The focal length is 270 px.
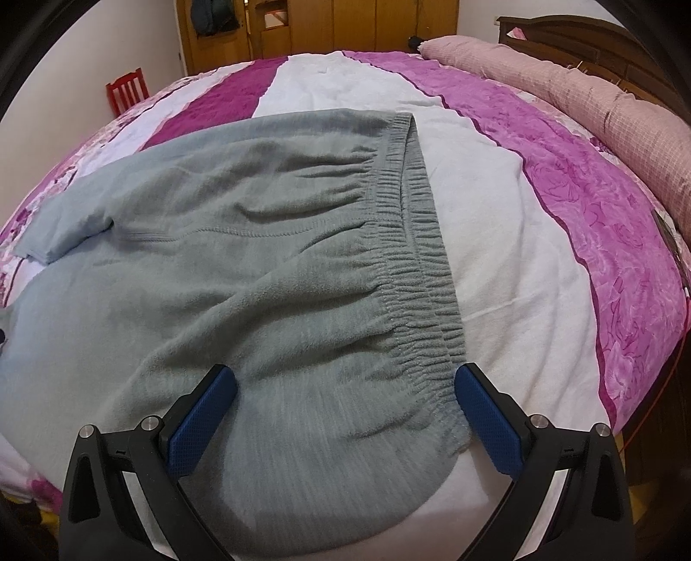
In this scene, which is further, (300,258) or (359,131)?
(359,131)

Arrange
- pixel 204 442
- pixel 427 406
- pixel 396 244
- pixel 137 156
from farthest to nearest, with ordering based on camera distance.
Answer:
pixel 137 156 → pixel 396 244 → pixel 427 406 → pixel 204 442

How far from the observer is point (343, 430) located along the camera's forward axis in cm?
9.3

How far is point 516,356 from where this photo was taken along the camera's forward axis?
0.359ft

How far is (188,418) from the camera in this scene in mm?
66

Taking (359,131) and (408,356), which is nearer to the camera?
(408,356)

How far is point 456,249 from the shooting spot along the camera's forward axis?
0.461 ft

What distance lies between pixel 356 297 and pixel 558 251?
15.4 cm

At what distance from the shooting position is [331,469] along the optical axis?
0.08 metres

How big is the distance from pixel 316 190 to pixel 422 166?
0.274 ft

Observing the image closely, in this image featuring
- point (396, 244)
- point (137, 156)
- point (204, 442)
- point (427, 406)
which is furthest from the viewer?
point (137, 156)

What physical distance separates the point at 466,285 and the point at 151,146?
415 millimetres

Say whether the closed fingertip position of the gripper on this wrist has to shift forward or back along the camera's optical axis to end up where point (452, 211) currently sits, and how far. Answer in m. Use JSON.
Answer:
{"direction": "forward", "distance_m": 0.029}

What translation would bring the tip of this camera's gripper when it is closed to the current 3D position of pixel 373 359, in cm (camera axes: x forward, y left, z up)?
(-1.8, -1.1, 0.7)

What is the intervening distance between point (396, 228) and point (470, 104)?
36.6 centimetres

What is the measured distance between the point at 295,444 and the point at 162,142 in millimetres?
392

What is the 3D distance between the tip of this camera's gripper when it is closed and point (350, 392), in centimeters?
2.7

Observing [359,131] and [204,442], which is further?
[359,131]

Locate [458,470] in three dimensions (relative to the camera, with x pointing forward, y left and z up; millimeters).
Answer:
(82, -45, -73)

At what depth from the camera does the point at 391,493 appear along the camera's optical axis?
76mm

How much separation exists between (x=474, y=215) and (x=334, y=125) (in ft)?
0.52

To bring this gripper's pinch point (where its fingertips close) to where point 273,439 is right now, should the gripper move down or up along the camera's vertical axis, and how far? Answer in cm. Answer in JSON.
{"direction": "down", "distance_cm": 2.3}

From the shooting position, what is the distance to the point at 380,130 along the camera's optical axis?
0.682 feet

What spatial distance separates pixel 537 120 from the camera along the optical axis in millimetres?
345

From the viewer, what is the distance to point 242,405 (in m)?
0.10

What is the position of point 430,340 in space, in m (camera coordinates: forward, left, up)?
(0.113, -0.038, -0.023)

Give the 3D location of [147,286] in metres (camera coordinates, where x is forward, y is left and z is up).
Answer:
(0.120, 0.113, 0.002)
